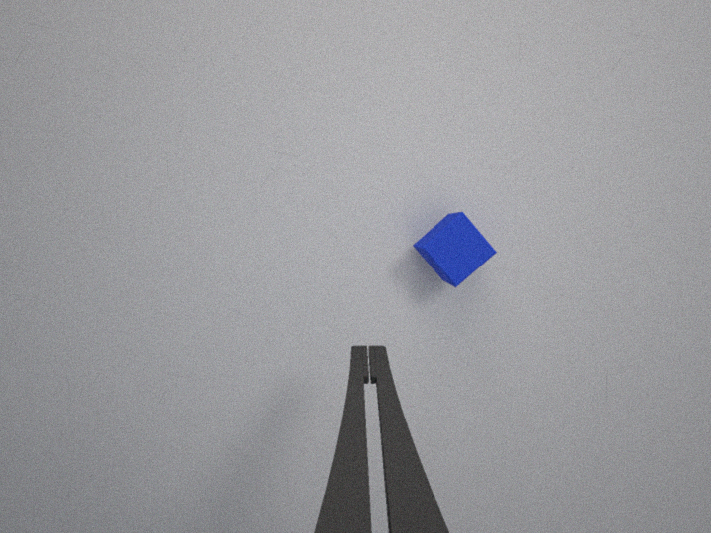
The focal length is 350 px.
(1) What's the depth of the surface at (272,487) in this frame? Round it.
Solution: 25 cm.
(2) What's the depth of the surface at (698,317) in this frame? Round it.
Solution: 24 cm.
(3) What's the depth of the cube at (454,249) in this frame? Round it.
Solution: 20 cm.
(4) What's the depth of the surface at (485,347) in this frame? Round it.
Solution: 24 cm.
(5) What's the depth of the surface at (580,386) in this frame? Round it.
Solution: 24 cm.
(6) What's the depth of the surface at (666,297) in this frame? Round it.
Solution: 24 cm.
